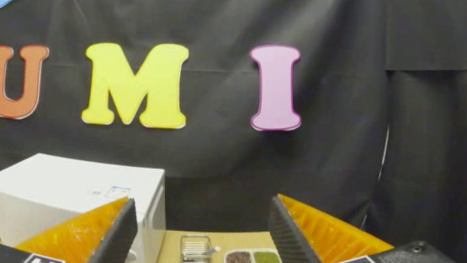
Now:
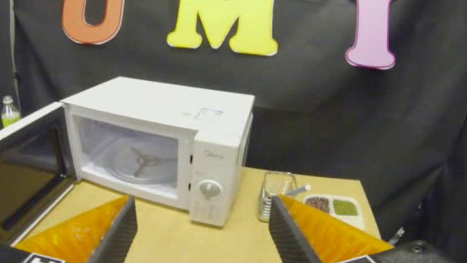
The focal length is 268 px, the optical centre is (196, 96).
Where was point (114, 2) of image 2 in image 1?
[31, 77]
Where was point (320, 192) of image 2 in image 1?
[240, 247]
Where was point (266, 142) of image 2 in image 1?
[184, 207]
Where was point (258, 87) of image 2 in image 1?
[170, 159]
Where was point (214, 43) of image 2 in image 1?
[126, 119]
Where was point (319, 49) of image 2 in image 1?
[225, 118]
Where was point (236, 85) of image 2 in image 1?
[149, 159]
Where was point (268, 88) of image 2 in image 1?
[180, 159]
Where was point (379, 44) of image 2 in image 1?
[283, 107]
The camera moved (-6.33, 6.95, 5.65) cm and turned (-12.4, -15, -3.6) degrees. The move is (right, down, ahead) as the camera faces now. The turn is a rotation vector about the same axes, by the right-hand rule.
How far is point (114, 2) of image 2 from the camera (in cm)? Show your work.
In image 1: (31, 77)
Lens distortion: too large to triangulate
Estimated depth ≈ 82.1 cm
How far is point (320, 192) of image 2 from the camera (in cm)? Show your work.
In image 1: (240, 247)
Lens distortion: too large to triangulate
Estimated depth ≈ 65.5 cm
